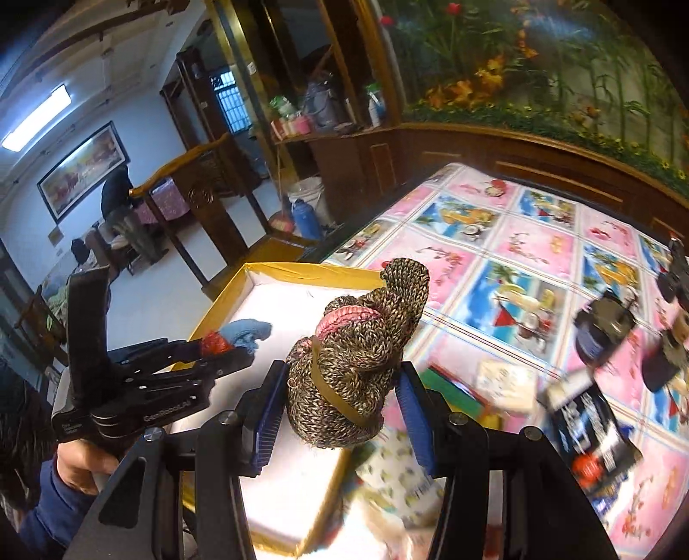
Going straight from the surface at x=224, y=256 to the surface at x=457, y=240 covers 36.4 inches.
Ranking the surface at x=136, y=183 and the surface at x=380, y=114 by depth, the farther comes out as the surface at x=136, y=183.
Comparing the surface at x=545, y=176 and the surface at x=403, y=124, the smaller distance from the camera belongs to the surface at x=545, y=176.
